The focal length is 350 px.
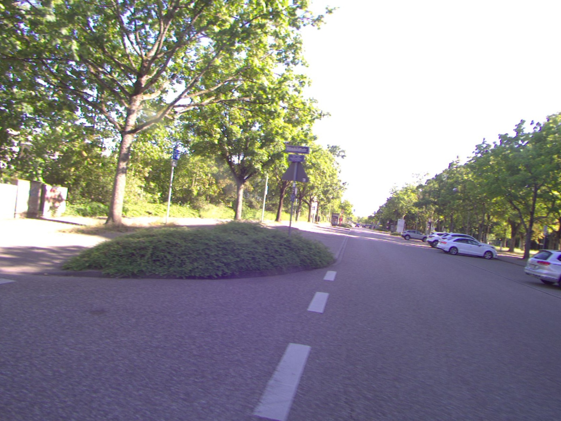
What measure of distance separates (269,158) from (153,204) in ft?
25.8

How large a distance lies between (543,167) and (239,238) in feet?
74.9

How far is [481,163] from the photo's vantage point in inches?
1065

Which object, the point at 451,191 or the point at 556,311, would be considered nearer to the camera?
the point at 556,311

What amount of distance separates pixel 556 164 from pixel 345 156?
23.4 m

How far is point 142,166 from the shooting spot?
56.9ft

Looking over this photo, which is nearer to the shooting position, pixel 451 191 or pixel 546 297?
pixel 546 297

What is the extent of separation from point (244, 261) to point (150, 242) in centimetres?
203

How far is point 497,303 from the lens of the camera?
8261mm

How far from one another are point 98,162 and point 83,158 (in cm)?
58

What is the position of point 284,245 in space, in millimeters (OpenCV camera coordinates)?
(122, 926, 9581)

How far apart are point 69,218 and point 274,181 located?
1068 inches

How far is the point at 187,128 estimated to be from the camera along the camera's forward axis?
19.7 metres

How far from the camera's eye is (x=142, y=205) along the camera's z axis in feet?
56.5

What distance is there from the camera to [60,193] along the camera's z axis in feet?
40.2

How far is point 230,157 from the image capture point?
950 inches

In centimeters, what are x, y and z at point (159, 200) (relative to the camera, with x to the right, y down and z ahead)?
(-704, -58, 2071)

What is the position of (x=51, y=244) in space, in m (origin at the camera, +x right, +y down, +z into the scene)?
(-5.22, 0.75, 8.25)

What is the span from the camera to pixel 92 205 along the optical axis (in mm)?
13667

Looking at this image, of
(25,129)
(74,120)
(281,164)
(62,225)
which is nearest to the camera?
(62,225)

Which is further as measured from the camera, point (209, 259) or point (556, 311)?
point (556, 311)

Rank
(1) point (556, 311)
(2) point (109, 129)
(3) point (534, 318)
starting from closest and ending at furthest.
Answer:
(3) point (534, 318) < (1) point (556, 311) < (2) point (109, 129)

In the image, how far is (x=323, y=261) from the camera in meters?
10.4
